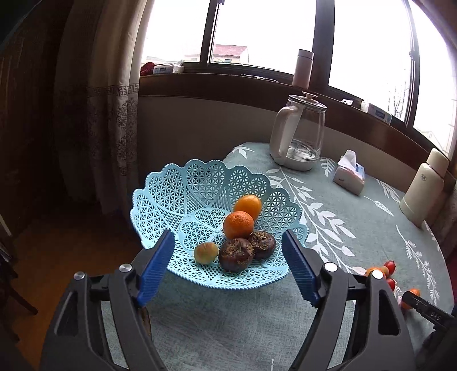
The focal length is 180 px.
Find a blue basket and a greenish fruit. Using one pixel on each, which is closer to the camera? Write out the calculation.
Blue basket: at (200, 183), depth ≈ 29.0 cm
Greenish fruit: at (206, 252), depth ≈ 18.1 cm
Compare the depths: 18.1 < 29.0
Closer: greenish fruit
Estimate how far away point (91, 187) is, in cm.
106.3
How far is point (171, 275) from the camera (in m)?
0.174
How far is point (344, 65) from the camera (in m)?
0.525
